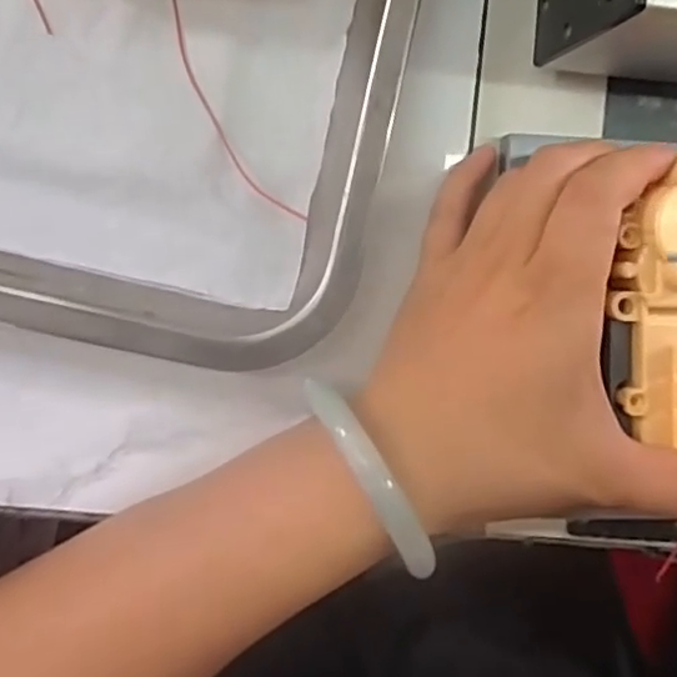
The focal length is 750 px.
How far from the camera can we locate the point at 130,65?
24.9cm

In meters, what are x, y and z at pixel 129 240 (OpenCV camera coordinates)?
(-0.073, -0.035, 0.255)

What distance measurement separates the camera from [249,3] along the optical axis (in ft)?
0.819

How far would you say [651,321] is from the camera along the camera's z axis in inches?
9.00

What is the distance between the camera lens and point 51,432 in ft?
0.876

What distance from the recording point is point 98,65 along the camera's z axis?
0.812 feet

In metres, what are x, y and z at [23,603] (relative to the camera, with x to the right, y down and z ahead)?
(-0.100, 0.080, 0.253)

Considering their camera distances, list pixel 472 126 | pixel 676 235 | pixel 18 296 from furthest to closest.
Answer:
pixel 472 126
pixel 18 296
pixel 676 235

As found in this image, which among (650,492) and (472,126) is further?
(472,126)

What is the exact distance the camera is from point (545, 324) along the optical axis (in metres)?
0.219

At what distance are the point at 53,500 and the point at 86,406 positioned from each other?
0.033 metres

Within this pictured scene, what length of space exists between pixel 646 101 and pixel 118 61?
199 millimetres

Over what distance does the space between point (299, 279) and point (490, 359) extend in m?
0.072

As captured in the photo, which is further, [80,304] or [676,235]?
[80,304]

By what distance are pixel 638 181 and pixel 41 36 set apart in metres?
0.205

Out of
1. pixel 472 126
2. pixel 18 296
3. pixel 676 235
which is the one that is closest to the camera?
pixel 676 235

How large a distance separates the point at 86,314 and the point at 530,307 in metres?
0.139

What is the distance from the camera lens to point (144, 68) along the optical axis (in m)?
0.249

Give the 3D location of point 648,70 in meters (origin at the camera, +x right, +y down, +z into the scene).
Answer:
(0.118, -0.103, 0.273)

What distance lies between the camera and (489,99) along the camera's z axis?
10.65 inches

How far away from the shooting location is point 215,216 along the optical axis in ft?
0.845

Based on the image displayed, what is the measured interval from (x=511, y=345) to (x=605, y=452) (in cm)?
3.9
